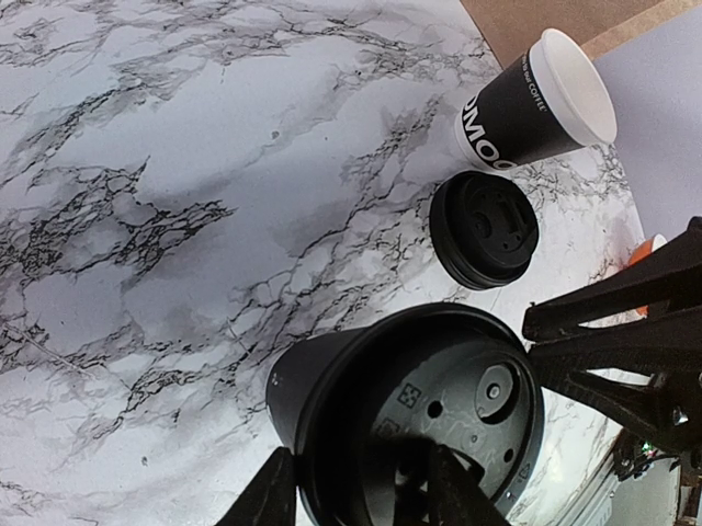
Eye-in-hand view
Trimming the image upward from its lower edge, which of the cup or the black lid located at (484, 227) is the last to be trimmed off?
Answer:
The cup
Are both of these false from the camera's view: 'the black lid is right of the gripper' and 'the gripper is left of the black lid'?
Answer:
No
If the photo were a map with north at the top, would the black lid be north of the cup?
Answer:
No
